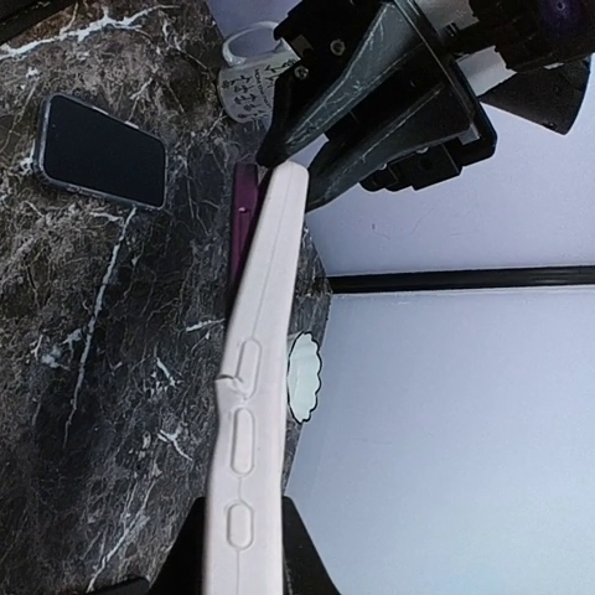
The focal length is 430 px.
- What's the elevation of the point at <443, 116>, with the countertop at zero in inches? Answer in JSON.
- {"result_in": 10.5}
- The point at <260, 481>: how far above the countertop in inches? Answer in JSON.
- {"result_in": 9.4}
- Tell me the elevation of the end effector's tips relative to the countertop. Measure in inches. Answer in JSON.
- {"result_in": 8.6}
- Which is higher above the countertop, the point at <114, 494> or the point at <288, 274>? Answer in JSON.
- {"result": "point at <288, 274>"}
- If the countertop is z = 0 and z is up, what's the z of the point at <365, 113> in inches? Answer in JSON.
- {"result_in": 9.2}
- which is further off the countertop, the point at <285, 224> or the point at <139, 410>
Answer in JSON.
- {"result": "point at <285, 224>"}
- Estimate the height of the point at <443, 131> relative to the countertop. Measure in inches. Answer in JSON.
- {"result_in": 10.4}
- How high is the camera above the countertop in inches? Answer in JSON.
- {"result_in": 10.4}
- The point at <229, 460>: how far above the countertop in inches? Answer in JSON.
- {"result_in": 9.1}
